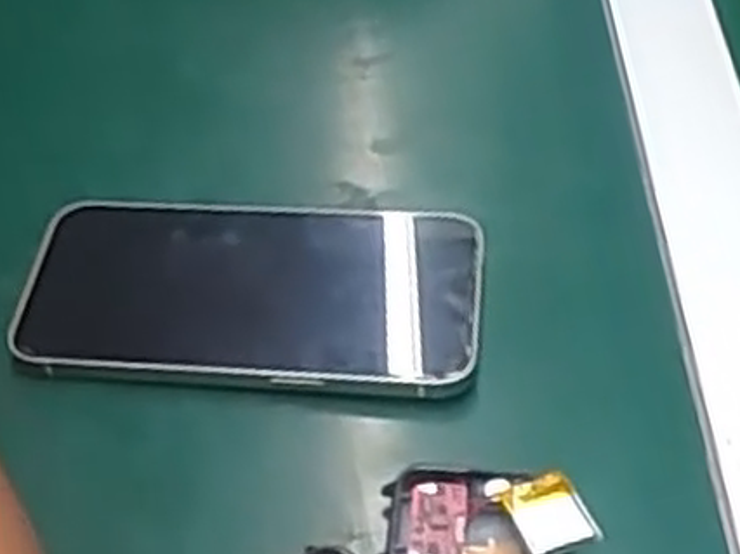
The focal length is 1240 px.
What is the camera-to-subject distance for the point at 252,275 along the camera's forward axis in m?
0.397

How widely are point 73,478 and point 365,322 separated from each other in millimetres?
98

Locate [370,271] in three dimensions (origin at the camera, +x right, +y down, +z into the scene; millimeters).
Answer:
(0, -2, 390)

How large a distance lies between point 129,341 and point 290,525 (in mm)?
81

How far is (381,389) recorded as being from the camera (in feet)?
1.199

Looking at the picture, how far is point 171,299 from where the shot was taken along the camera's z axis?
0.388 metres

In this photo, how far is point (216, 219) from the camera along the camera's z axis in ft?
1.364

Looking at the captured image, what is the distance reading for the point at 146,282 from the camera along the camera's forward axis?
39.5cm

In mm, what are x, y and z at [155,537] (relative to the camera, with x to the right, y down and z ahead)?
(-59, 71, 333)

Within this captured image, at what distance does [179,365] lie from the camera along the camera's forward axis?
0.369 metres

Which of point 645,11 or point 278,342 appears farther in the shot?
point 645,11

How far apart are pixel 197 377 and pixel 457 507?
0.292ft

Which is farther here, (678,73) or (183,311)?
(678,73)

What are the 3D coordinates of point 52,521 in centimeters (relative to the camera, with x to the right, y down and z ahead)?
(-9.0, 6.9, 34.3)

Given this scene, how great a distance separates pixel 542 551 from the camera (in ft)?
1.042

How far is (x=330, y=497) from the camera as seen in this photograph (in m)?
0.343

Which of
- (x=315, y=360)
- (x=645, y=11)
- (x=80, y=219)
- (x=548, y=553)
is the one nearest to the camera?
(x=548, y=553)

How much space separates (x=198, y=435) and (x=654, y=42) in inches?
14.05

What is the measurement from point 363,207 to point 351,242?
0.076ft

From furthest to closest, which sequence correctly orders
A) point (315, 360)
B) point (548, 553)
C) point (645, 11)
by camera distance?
point (645, 11), point (315, 360), point (548, 553)

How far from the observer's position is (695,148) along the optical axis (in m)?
0.679

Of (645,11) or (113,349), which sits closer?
(113,349)

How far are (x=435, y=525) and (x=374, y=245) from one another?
10.2cm
